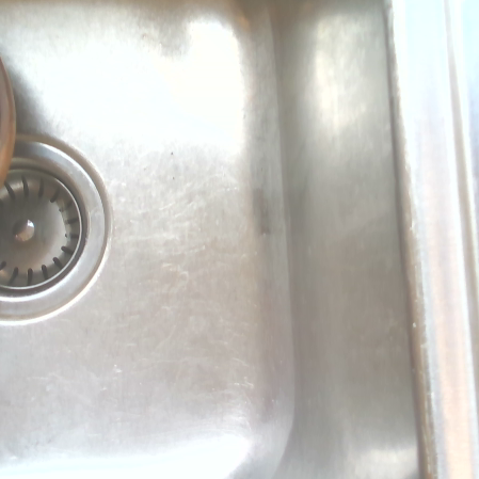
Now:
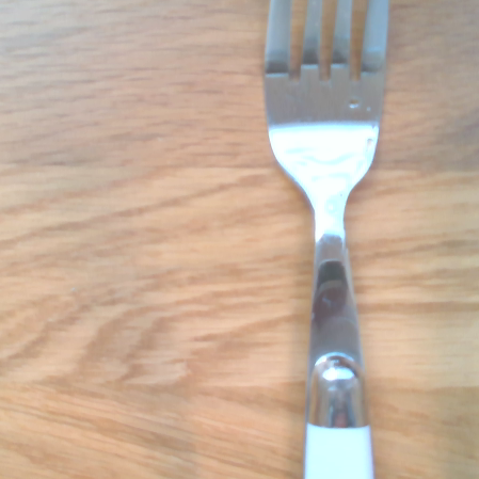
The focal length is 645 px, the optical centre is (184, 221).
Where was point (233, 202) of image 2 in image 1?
out of view
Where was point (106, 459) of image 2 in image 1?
out of view
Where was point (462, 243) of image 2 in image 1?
out of view
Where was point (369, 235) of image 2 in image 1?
out of view
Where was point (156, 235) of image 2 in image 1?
out of view
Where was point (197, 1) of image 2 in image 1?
out of view
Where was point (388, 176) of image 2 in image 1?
out of view
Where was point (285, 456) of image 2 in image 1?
out of view
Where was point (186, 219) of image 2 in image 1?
out of view
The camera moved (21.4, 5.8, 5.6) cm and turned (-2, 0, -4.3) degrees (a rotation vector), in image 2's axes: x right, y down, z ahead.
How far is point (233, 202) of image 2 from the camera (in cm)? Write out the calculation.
Same point in image 1: out of view, so can't triangulate
Depth by eye ~ 14.4 cm
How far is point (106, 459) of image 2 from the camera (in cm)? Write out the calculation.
Same point in image 1: out of view, so can't triangulate
Depth by eye ~ 14.4 cm
